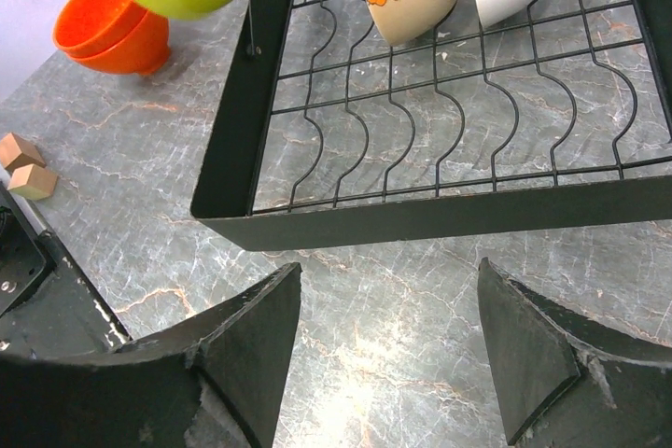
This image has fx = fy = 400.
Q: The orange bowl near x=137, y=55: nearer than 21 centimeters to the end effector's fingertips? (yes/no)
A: no
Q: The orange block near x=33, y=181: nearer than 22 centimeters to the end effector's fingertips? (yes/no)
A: no
